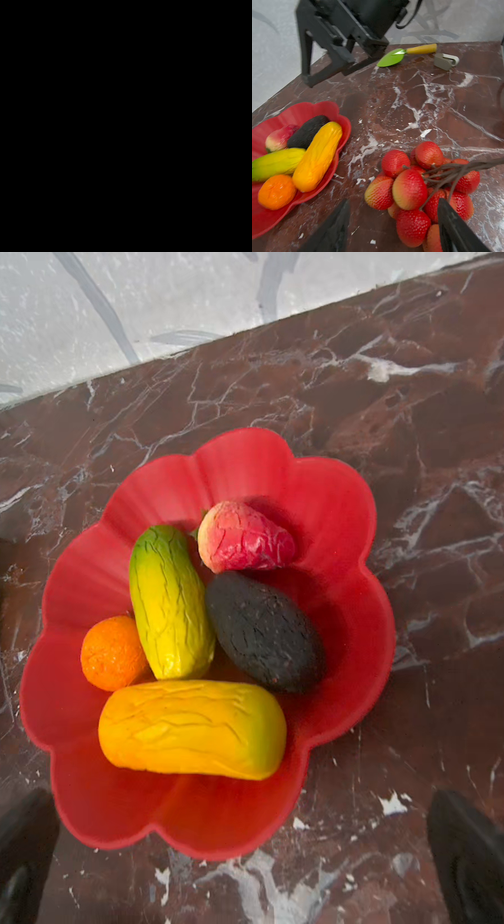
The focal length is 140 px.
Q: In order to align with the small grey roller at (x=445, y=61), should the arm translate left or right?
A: right
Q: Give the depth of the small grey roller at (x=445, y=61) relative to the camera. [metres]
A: approx. 0.398 m
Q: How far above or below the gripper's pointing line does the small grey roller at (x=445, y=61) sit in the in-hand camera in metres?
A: up 0.060 m
